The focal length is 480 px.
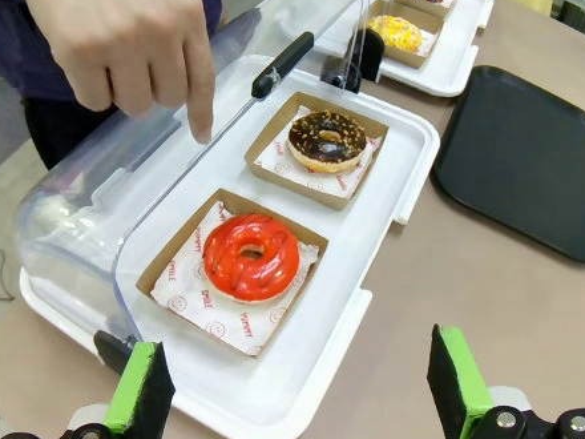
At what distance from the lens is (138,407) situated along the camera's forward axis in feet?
0.353

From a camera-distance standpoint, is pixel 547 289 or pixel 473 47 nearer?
pixel 547 289

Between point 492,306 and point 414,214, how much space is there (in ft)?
0.458

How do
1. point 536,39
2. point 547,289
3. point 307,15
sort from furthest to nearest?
point 536,39
point 547,289
point 307,15

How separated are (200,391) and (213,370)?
0.076ft

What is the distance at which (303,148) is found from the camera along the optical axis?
55.6cm

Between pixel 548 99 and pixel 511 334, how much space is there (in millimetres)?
465

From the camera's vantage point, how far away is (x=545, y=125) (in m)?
0.684

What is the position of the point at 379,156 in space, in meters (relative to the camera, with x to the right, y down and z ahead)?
(0.110, -0.079, 0.592)

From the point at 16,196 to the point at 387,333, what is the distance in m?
1.579

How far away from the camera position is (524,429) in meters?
0.091

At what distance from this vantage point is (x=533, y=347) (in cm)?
45.4

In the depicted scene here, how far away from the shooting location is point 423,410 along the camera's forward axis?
407 millimetres

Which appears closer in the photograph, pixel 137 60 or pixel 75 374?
pixel 137 60

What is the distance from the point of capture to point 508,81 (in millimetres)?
737

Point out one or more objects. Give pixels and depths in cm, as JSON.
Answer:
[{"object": "chocolate donut", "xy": [327, 139], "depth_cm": 56.6}]

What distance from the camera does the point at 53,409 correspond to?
1.228 ft

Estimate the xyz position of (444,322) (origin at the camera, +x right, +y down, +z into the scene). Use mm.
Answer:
(156, 105, 465)
